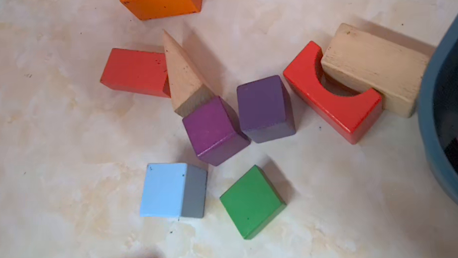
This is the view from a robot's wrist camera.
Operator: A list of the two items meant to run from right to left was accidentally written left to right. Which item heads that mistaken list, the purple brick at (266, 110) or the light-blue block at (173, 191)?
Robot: the light-blue block
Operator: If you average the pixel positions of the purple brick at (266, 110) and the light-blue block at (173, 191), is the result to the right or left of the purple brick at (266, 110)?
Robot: left
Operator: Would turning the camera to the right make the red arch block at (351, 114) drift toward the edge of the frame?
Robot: no
